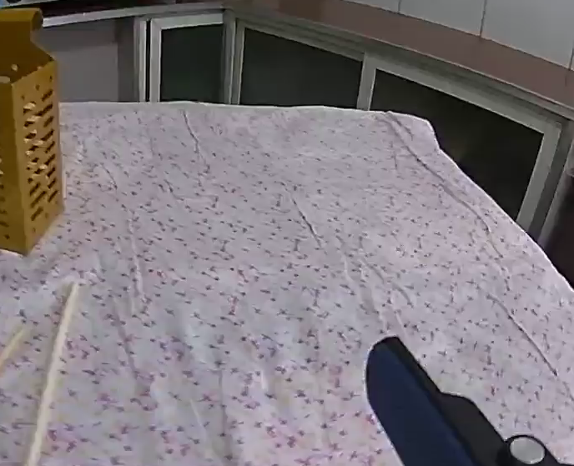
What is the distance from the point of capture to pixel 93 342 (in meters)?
0.303

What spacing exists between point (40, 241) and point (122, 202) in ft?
0.313

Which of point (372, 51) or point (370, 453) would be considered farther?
point (372, 51)

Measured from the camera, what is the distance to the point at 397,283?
1.402ft

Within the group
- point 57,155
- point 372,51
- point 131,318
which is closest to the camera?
point 131,318

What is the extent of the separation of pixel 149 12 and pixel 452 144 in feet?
2.906

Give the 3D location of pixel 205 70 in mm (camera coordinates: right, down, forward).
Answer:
(-250, -523, 1584)

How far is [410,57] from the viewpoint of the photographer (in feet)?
3.848

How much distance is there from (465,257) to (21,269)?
399 millimetres

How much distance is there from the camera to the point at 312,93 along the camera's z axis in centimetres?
141.1

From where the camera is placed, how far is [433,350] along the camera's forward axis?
14.36 inches

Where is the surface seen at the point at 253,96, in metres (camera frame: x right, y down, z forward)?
(-0.098, -0.426, 1.574)

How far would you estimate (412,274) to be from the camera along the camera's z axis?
17.56 inches

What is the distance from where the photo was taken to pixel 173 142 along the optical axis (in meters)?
0.586

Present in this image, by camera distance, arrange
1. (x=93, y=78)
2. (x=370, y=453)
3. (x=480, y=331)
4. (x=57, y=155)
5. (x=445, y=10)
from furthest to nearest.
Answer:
(x=445, y=10) > (x=93, y=78) > (x=480, y=331) > (x=57, y=155) > (x=370, y=453)

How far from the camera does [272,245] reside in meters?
0.442

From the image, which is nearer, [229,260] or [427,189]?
[229,260]

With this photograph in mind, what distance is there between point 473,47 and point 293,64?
1.798ft

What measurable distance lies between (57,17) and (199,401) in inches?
46.02

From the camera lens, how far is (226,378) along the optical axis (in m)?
0.306

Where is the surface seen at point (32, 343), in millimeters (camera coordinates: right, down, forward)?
(-154, 72, 286)

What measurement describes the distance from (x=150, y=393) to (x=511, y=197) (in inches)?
40.96

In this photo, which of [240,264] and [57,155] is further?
[240,264]
